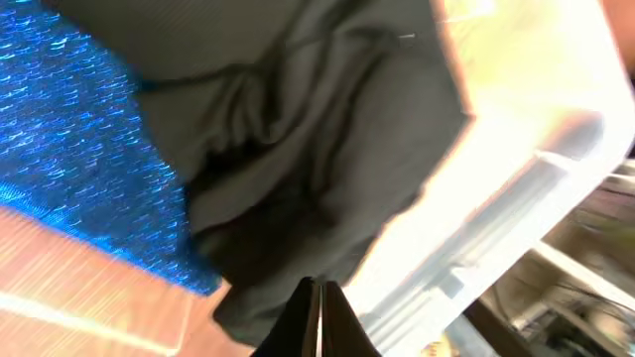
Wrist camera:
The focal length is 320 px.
Guess how far the container wall at (516, 198) is from the lens. Answer: Approx. 13.1 inches.
Depth to the blue cloth at (68, 129), please. Answer: Approx. 6.0 inches.
Given point (151, 34) and point (528, 190), return the one closer to the camera. Answer: Point (151, 34).
Judging by depth only, is point (550, 103) nearer to the viewer than point (259, 84)? Yes or no? Answer: No.
The black cloth at (297, 129) — depth? Answer: Approx. 6.2 inches.
